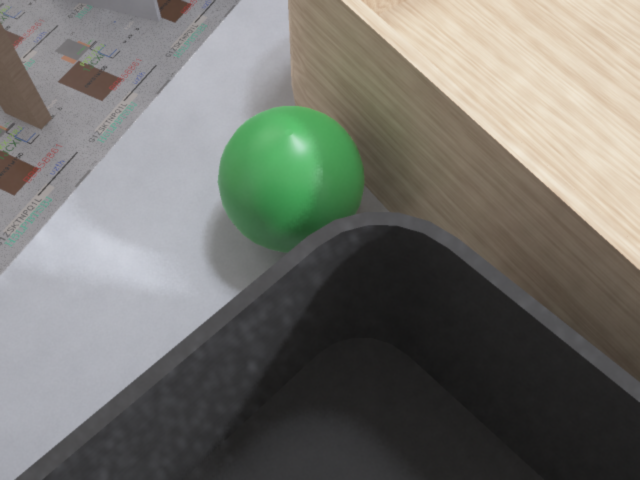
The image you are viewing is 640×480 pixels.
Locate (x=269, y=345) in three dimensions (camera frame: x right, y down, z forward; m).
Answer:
(-0.015, 0.032, 0.187)

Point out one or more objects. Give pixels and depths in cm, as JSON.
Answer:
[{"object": "ball", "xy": [289, 176], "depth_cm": 21.5}]

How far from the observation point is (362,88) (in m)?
0.23

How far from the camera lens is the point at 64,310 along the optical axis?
0.806ft

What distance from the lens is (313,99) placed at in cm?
27.5

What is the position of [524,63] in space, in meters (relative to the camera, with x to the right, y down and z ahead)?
(0.102, -0.088, 0.312)

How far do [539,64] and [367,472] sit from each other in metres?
0.21

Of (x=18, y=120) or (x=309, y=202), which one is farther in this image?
(x=18, y=120)

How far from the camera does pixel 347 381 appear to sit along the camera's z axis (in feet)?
0.75

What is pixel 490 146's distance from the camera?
0.19 meters

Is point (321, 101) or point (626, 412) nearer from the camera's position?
point (626, 412)

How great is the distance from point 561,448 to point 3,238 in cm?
128.9

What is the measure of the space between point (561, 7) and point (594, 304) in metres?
0.21

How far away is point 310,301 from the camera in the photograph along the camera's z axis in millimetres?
188

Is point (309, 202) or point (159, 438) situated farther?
point (309, 202)

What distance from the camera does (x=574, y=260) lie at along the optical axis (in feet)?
0.60

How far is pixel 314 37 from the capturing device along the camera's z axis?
0.803 feet

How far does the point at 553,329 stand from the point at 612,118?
18.1 centimetres
